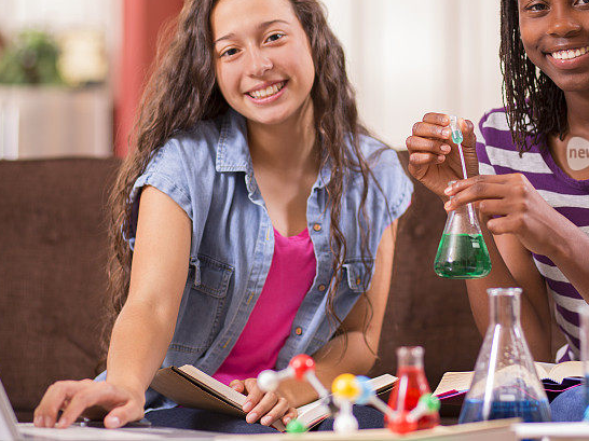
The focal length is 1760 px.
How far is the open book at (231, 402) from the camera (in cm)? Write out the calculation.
Opposite edges: (152, 379), (384, 390)
Actual size ≈ 25.5 cm
Size in the image = √((384 − 152)² + (390 − 379)²) = 232 px
Distance = focal length × actual size / size in the image = 1760 × 25.5 / 232 = 193.4 cm
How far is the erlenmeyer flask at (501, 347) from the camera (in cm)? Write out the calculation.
Opposite edges: (505, 288), (505, 419)
Actual size ≈ 11.6 cm
Size in the image = 419 − 288 = 131 px
Distance = focal length × actual size / size in the image = 1760 × 11.6 / 131 = 155.8 cm
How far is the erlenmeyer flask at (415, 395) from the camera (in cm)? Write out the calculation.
Opposite edges: (416, 346), (411, 432)
Actual size ≈ 7.3 cm
Size in the image = √((416 − 411)² + (432 − 346)²) = 86 px
Distance = focal length × actual size / size in the image = 1760 × 7.3 / 86 = 149.4 cm
